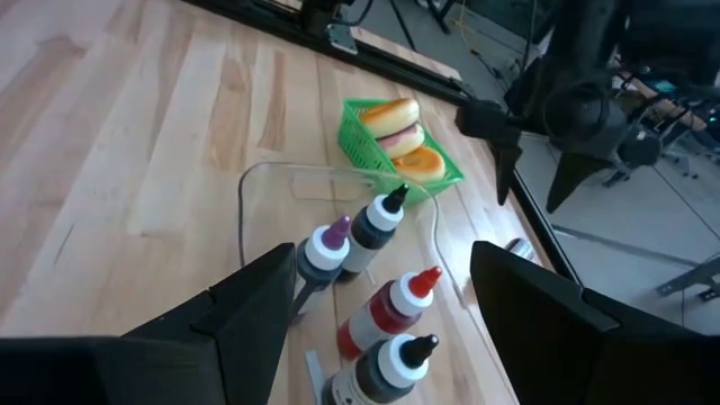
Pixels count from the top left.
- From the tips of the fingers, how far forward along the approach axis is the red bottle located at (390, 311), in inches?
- 4.5 inches
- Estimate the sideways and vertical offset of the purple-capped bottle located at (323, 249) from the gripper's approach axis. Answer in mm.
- left: 33 millimeters; down: 59 millimeters
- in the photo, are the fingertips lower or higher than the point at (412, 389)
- higher
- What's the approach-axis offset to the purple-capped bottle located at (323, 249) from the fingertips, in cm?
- 11.7 centimeters
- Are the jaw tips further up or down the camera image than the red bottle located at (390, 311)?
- up
